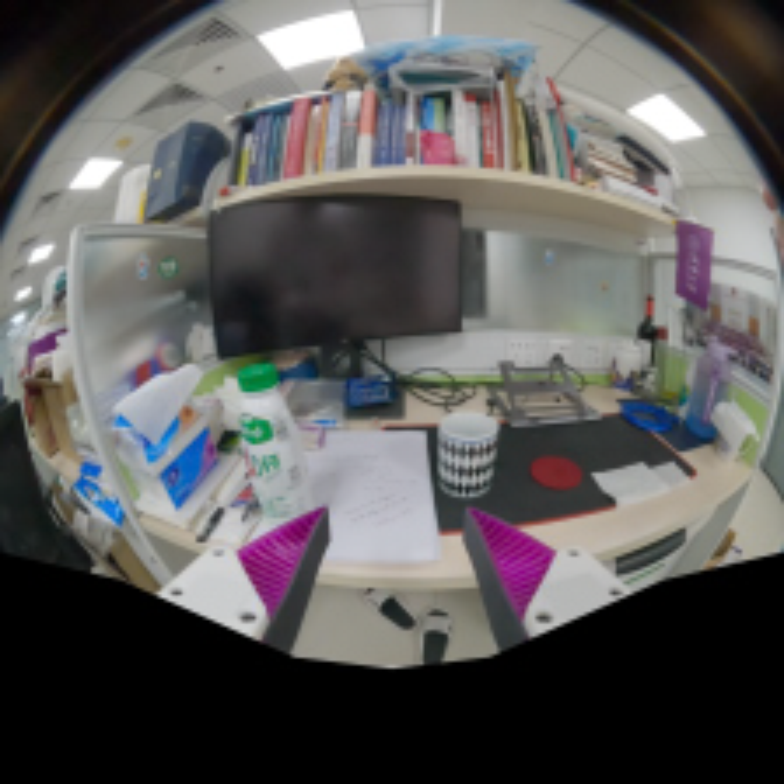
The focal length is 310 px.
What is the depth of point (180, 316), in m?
0.460
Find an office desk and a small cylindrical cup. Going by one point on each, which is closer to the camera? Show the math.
Office desk: pixel (561, 526), depth ≈ 31.0 cm
Small cylindrical cup: pixel (467, 449), depth ≈ 36.5 cm
Depths: 31.0 < 36.5
Answer: office desk
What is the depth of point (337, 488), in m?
0.407
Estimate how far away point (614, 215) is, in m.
0.485
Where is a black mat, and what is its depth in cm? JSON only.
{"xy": [579, 460], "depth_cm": 44.1}
